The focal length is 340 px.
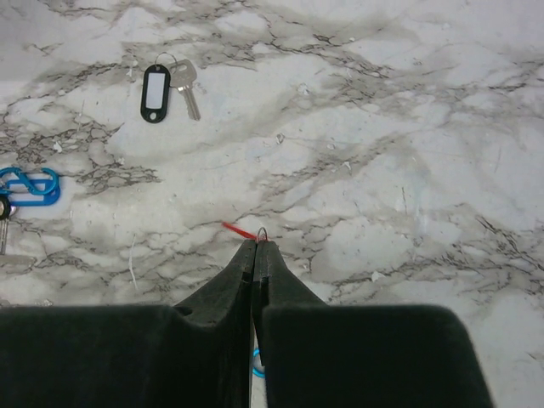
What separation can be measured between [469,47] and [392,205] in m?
0.149

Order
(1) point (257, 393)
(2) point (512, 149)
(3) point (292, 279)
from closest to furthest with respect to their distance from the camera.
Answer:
1. (1) point (257, 393)
2. (3) point (292, 279)
3. (2) point (512, 149)

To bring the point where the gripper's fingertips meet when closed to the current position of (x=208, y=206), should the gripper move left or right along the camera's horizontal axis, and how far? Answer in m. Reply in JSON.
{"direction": "left", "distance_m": 0.045}

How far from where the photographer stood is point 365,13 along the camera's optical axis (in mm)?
280

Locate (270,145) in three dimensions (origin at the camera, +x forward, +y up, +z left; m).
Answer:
(0.272, 0.049, 0.002)

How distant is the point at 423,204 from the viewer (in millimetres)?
266

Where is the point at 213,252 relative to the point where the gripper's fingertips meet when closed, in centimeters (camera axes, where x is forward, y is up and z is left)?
(11.7, -1.9, 4.1)

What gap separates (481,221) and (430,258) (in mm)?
51

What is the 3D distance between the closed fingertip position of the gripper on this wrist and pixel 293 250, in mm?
119

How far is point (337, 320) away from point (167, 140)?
266 mm

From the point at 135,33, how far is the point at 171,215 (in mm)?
159

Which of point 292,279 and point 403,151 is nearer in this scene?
point 292,279

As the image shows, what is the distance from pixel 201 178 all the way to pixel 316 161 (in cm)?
9.4

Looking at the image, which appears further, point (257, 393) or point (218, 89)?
point (218, 89)

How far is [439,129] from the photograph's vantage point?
271 mm

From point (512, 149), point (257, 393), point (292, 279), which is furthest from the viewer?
point (512, 149)

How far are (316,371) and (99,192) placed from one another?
0.283m

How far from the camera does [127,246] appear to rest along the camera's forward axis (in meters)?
0.268

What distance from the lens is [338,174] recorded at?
0.883ft

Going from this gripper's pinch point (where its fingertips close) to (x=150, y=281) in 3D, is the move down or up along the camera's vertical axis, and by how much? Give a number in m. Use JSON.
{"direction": "down", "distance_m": 0.042}

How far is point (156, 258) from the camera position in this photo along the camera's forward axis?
266 millimetres

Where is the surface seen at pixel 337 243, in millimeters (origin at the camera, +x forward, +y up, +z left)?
(265, -30, -51)

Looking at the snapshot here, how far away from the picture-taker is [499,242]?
0.862 feet

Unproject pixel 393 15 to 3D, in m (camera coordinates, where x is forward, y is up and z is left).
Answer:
(0.279, 0.160, -0.102)

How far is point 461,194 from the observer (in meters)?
0.266

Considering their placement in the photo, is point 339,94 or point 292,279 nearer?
point 292,279

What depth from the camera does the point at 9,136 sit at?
277 millimetres
